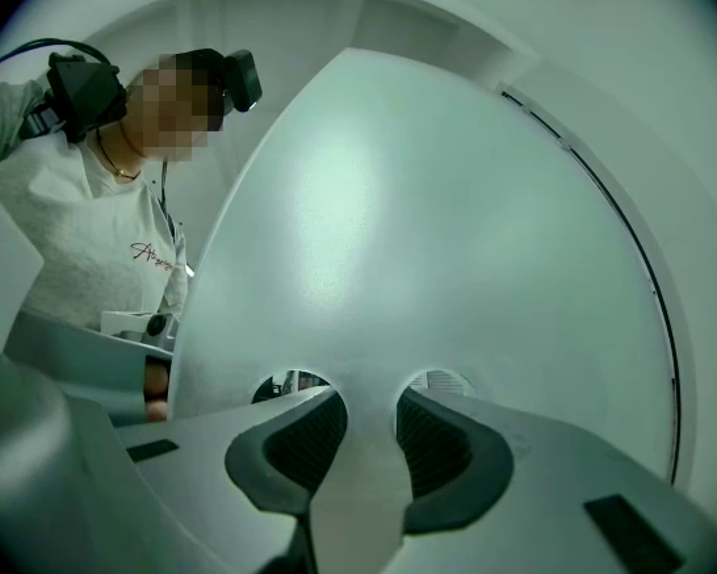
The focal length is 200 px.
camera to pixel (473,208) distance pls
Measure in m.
The z-distance from the camera to pixel (473,208) is 0.114 m.
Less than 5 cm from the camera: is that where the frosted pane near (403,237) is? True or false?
false
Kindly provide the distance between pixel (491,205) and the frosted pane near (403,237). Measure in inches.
Measured in 3D, the distance from pixel (491,205) to the frosted pane near (403,237) is 2.7 in.
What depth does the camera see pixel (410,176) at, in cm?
Pixel (410,176) is at a depth of 12.1 cm.
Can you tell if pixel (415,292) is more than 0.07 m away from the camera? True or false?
true
